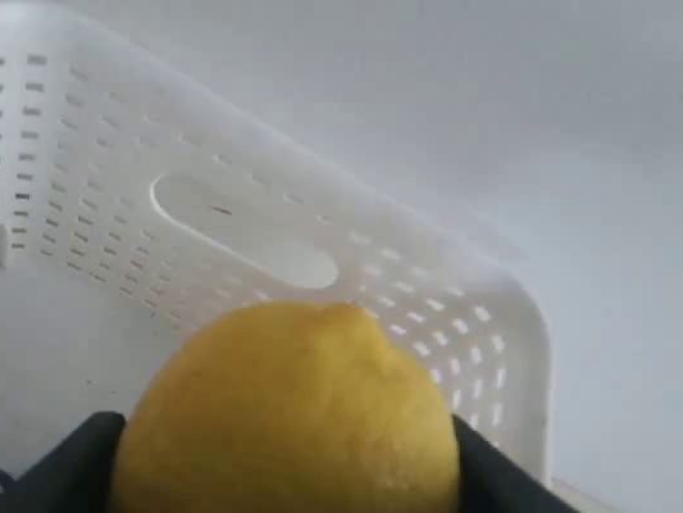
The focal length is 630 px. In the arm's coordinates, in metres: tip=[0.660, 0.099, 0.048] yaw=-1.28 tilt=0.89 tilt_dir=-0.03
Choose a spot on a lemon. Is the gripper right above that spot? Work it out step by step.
Lemon: at (286, 463)
Where the gripper would land: (278, 460)
Error right in the image ≈ -0.015 m
Error up in the image ≈ -0.009 m
Image right, in the arm's axes = (cos(yaw), sin(yaw)) = (cos(-1.28), sin(-1.28)) = (0.287, -0.958)
Image up, in the arm's axes = (-sin(yaw), cos(yaw)) = (0.958, 0.287)
Move = error right × image right + error up × image up = -0.015 × (0.287, -0.958) + (-0.009) × (0.958, 0.287) = (-0.013, 0.012) m
Goal = tip + move = (0.660, 0.099) + (-0.013, 0.012) = (0.647, 0.111) m
Distance to move = √((-0.013)² + 0.012²) = 0.018 m
Lined up (within 0.02 m)? 0.018 < 0.02, so yes
